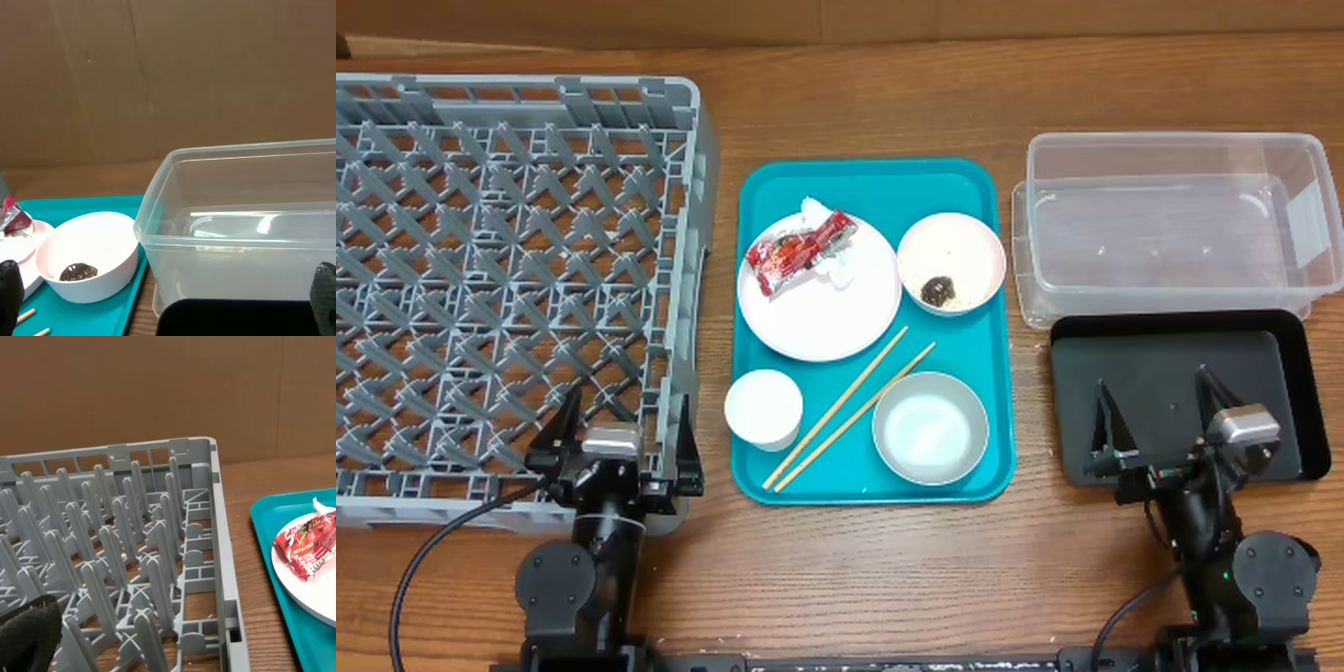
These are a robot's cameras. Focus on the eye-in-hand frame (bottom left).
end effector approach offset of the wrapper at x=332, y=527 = 20.9 cm
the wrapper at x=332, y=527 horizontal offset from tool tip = 13.4 cm right
